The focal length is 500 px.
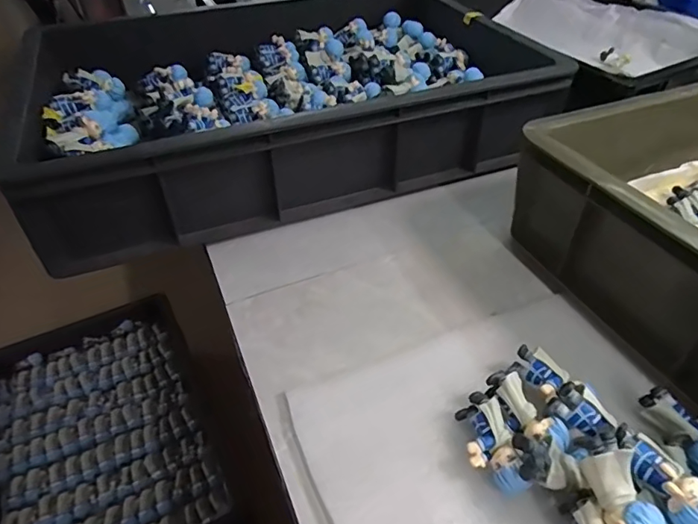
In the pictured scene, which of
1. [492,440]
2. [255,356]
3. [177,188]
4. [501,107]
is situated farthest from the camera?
[501,107]

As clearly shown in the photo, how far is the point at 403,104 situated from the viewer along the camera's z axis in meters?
0.490

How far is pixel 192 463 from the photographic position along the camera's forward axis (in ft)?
3.090

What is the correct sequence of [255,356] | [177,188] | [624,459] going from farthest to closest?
1. [177,188]
2. [255,356]
3. [624,459]

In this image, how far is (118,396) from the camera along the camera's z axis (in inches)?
41.41

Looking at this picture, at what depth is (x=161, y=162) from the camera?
1.422ft

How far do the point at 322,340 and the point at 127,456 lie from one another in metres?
0.719

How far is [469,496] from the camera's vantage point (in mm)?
328

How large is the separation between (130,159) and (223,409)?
0.681 metres

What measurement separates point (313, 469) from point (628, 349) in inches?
10.46

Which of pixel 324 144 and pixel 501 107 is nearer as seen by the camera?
pixel 324 144

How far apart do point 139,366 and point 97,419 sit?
130mm

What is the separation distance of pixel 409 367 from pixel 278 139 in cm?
23.7

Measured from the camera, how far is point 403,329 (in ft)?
1.420

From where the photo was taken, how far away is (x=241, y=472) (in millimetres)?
915

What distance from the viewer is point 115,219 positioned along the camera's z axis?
0.461 metres

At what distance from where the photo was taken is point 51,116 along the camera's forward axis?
517 millimetres

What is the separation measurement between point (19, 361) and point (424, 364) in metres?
1.051

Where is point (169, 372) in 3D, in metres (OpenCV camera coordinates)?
(-0.383, 0.234, 1.094)

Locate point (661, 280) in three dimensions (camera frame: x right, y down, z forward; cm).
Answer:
(26.7, 1.5, 42.8)

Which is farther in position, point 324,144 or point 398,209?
point 398,209

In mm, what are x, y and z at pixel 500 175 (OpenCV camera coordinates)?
(182, -104, 597)

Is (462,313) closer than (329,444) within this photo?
No
